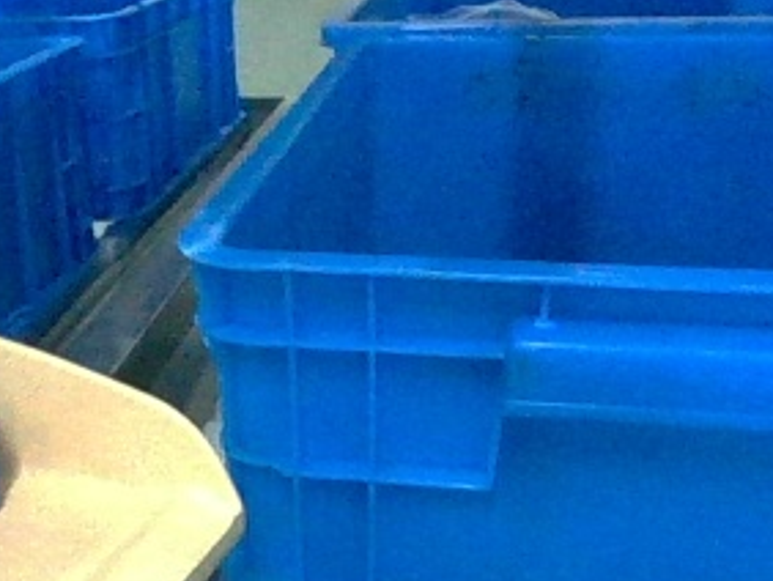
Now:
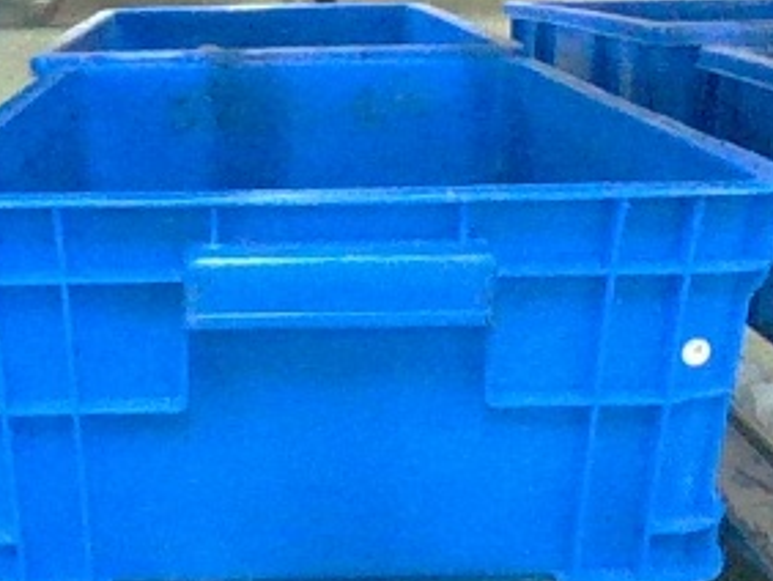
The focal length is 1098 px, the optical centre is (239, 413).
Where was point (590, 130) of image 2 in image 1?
out of view
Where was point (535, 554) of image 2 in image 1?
out of view
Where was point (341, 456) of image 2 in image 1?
[661, 551]
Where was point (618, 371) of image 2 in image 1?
out of view
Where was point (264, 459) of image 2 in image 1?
[572, 545]
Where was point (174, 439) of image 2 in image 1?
[474, 516]
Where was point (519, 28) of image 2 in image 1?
out of view
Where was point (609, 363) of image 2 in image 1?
out of view
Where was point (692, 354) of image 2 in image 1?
out of view
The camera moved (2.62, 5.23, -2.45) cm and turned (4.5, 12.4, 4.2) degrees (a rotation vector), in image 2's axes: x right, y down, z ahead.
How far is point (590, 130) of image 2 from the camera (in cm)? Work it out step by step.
In image 1: out of view, so can't triangulate
Depth by eye ≈ 58.8 cm
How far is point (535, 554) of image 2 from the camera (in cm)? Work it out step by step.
In image 1: out of view, so can't triangulate
Depth by eye ≈ 42.7 cm
